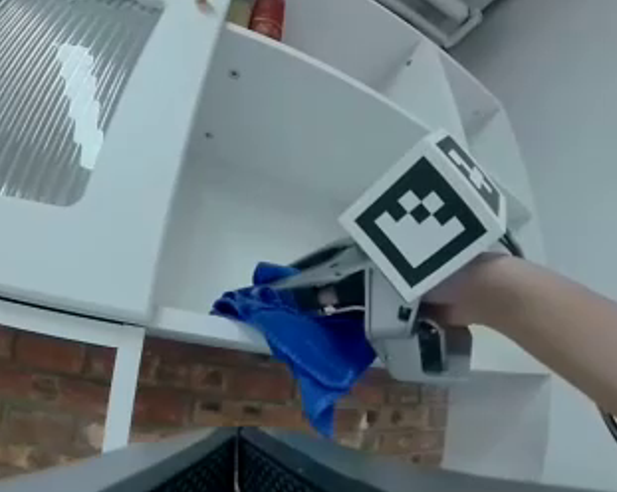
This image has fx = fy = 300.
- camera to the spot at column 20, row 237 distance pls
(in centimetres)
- The spot at column 20, row 237 sits about 12.6 centimetres away.
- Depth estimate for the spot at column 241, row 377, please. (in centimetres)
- 47.9 centimetres, roughly.
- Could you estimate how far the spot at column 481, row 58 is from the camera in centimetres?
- Maybe 122.4 centimetres.
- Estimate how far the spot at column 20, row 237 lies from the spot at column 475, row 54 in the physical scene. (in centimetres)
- Best guess: 171.4 centimetres.
